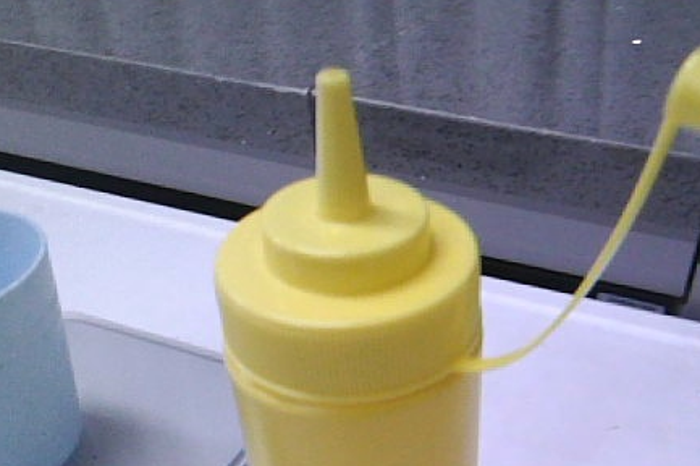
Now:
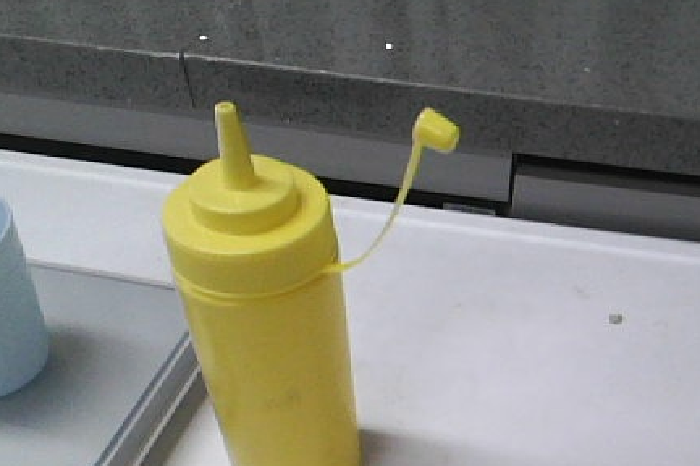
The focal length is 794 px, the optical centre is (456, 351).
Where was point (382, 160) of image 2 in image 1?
[530, 234]
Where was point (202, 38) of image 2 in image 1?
hidden
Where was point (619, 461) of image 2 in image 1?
out of view
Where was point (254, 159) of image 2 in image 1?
[372, 179]
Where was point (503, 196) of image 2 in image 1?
[677, 289]
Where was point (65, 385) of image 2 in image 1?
out of view
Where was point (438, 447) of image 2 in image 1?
out of view
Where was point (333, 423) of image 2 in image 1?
out of view
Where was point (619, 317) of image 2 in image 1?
out of view
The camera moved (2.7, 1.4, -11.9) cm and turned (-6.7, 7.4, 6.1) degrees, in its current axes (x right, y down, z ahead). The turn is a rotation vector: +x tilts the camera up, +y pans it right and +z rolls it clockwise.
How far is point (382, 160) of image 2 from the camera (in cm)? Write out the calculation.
In image 1: (530, 234)
Lens distortion: small
Without the rotation = (530, 234) rotated by (6.7, -7.4, -6.1) degrees = (410, 136)
Disparity in x = 410 - 382 = 28 px
Pixels from centre = 410 - 456 = -46 px
Depth = (focal length × move right - pixels from centre × move ahead) / disparity = (794 × 2.7 - (-46) × (-11.9)) / 28 = (2143.8 - 547.4) / 28 = 1596.4 / 28 = 57.0 cm
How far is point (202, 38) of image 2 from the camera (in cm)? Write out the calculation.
In image 1: hidden, so can't triangulate
Estimated depth ≈ 54.3 cm
